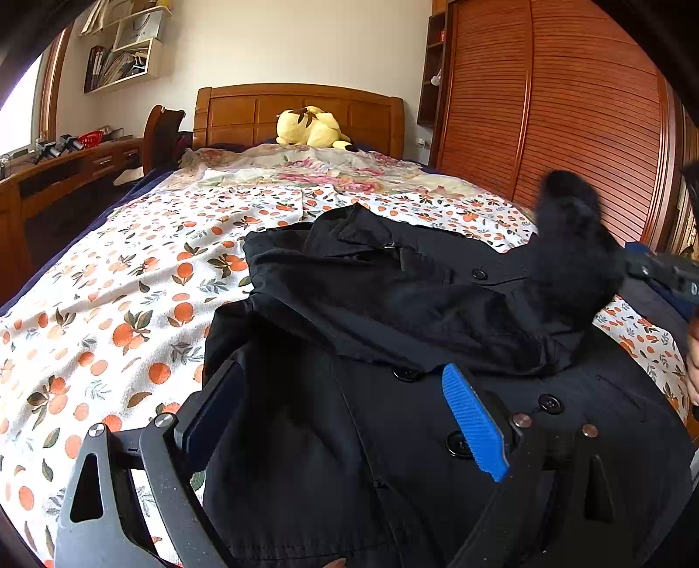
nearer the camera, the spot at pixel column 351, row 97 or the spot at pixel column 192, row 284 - the spot at pixel column 192, row 284
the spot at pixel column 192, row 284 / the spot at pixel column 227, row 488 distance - 0.7 ft
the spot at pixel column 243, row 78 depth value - 4.0 ft
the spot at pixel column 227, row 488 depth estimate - 0.3 ft
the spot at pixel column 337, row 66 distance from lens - 4.3 ft
